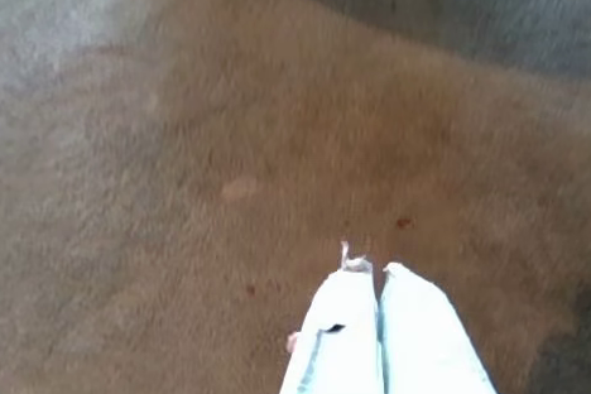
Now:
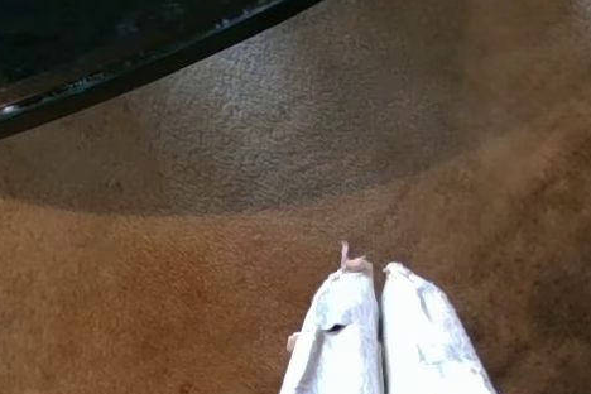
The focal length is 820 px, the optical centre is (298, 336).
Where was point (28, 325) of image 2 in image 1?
[265, 112]
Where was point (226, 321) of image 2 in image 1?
[461, 170]
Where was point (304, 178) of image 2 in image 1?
[581, 55]
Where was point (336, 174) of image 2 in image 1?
out of view
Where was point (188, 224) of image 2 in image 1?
[452, 63]
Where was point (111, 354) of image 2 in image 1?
[339, 166]
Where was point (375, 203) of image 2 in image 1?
out of view
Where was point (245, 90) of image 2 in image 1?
out of view
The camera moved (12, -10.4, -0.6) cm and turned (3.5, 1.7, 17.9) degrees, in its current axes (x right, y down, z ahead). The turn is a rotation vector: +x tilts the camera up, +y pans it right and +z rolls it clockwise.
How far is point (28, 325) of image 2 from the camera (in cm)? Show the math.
In image 1: (265, 112)
Lens distortion: small
Without the rotation = (265, 112) rotated by (-3.5, -1.7, -17.9) degrees = (183, 188)
Parallax in x = 183 - 28 = 155 px
Pixels from centre = 183 - 298 = -115 px
Depth = (focal length * move right - pixels from centre * move ahead) / parallax = (820 * 12 - (-115) * (-0.6)) / 155 = (9840 - 69) / 155 = 9771 / 155 = 63.0 cm
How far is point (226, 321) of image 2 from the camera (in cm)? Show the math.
In image 1: (461, 170)
Lens distortion: small
Without the rotation = (461, 170) rotated by (-3.5, -1.7, -17.9) degrees = (384, 184)
Parallax in x = 384 - 226 = 158 px
Pixels from centre = 384 - 298 = 86 px
Depth = (focal length * move right - pixels from centre * move ahead) / parallax = (820 * 12 - 86 * (-0.6)) / 158 = (9840 - (-51.6)) / 158 = 9891.6 / 158 = 62.6 cm
